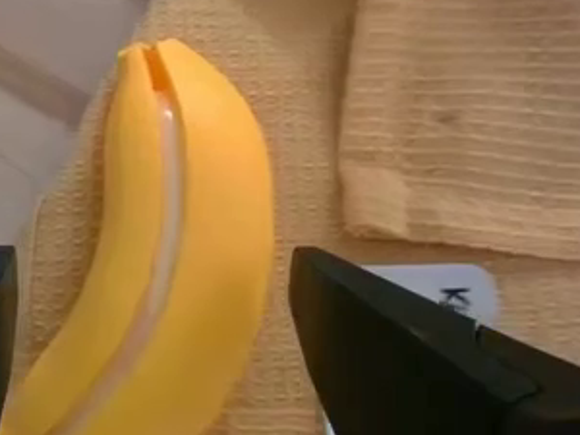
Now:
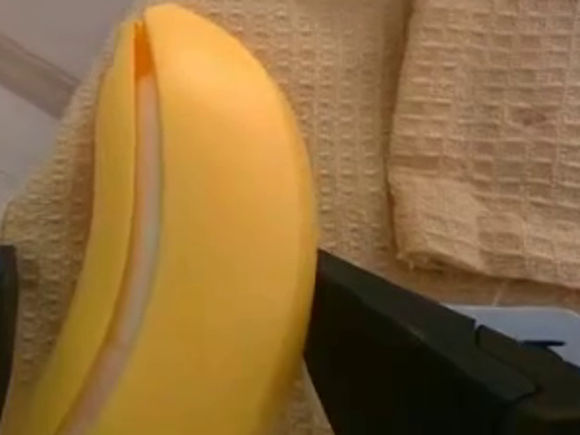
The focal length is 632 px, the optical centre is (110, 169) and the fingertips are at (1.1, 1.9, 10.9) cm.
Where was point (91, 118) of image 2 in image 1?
[102, 129]
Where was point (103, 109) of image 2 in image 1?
[114, 122]
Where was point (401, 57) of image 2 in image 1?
[345, 72]
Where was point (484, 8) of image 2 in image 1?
[407, 32]
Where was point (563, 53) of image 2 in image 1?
[467, 67]
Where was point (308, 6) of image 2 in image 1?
[270, 32]
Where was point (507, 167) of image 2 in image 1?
[426, 157]
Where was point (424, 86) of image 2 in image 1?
[363, 94]
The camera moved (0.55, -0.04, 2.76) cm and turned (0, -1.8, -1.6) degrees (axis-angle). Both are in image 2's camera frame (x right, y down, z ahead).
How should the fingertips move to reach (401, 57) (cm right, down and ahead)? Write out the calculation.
Match in image 1: (345, 72)
Lens distortion: small
With the camera's turn undone = (345, 72) rotated by (0, 1.8, 1.6) degrees = (371, 78)
Parallax in x = 371 - 401 = -30 px
Pixels from centre = 371 - 110 = 261 px
Depth = (focal length * move right - pixels from centre * move ahead) / parallax = (632 * 0.55 - 261 * 2.76) / (-30) = (347.6 - 720.36) / (-30) = -372.76 / (-30) = 12.4 cm
Right of the camera = (x - centre x) * depth / focal length = (401 - 110) * 12.4 / 632 = 5.7 cm
Down from the camera = (y - centre y) * depth / focal length = (57 - 169) * 12.4 / 632 = -2.2 cm
From the fingertips = (right, down, depth) - fingertips = (5.7, -2.2, 12.4) - (1.1, 1.9, 10.9) = (4.6, -4.1, 1.5) cm
Between the fingers? no
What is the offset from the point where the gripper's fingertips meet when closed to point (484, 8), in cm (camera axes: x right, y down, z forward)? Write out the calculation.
Match in image 1: (407, 32)
Lens distortion: small
With the camera's turn undone = (407, 32) rotated by (0, 1.8, 1.6) degrees = (435, 39)
Parallax in x = 435 - 484 = -49 px
Pixels from centre = 435 - 110 = 325 px
Depth = (focal length * move right - pixels from centre * move ahead) / parallax = (632 * 0.55 - 325 * 2.76) / (-49) = (347.6 - 897) / (-49) = -549.4 / (-49) = 11.2 cm
Right of the camera = (x - centre x) * depth / focal length = (484 - 110) * 11.2 / 632 = 6.6 cm
Down from the camera = (y - centre y) * depth / focal length = (8 - 169) * 11.2 / 632 = -2.9 cm
From the fingertips = (right, down, depth) - fingertips = (6.6, -2.9, 11.2) - (1.1, 1.9, 10.9) = (5.5, -4.8, 0.3) cm
Between the fingers? no
